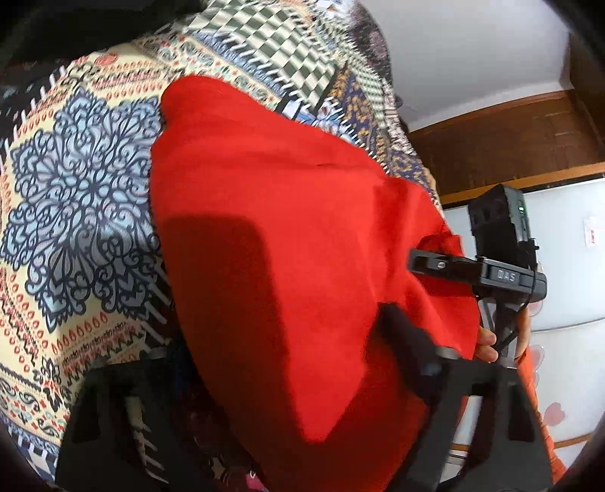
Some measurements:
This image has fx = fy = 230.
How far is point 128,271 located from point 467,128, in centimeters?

228

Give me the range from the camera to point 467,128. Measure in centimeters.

145

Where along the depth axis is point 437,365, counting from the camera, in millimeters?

62

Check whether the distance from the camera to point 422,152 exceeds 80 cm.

yes

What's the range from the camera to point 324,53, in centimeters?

21

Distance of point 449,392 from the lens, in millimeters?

49

